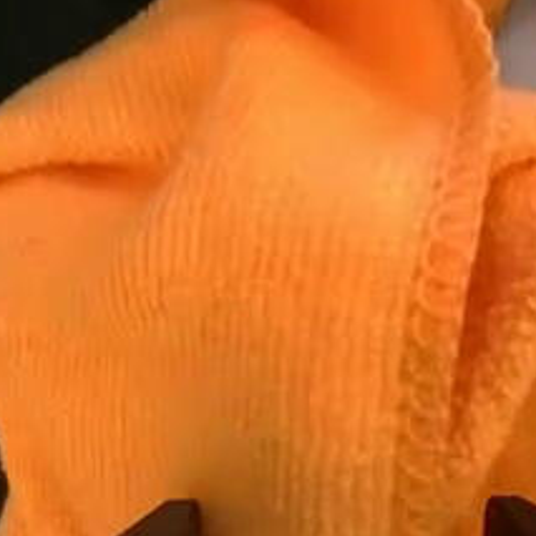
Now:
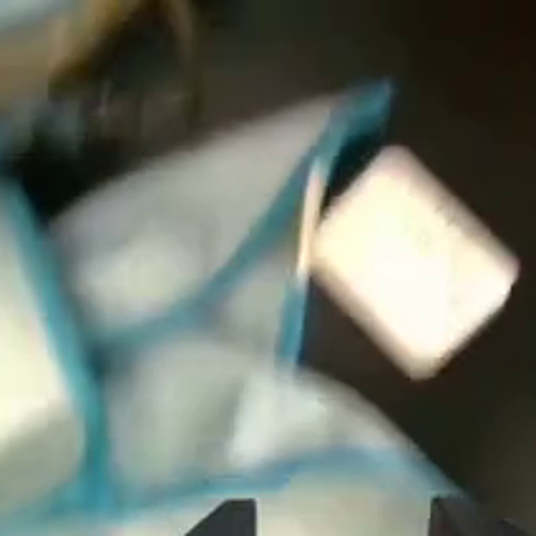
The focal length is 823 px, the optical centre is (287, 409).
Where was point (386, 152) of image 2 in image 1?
out of view
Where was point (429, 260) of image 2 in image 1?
out of view
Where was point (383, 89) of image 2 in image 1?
out of view
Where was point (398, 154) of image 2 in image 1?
out of view
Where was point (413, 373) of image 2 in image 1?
out of view
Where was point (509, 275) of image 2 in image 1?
out of view
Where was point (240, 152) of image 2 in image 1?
out of view
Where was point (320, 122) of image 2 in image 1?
out of view
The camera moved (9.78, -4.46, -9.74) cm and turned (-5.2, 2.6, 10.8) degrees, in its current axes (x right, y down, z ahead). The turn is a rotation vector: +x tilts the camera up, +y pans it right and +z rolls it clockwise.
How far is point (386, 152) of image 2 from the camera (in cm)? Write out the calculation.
Same point in image 1: out of view, so can't triangulate
Estimated depth ~ 22.8 cm
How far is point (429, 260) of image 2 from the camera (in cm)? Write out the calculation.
Same point in image 1: out of view, so can't triangulate
Estimated depth ~ 23.0 cm
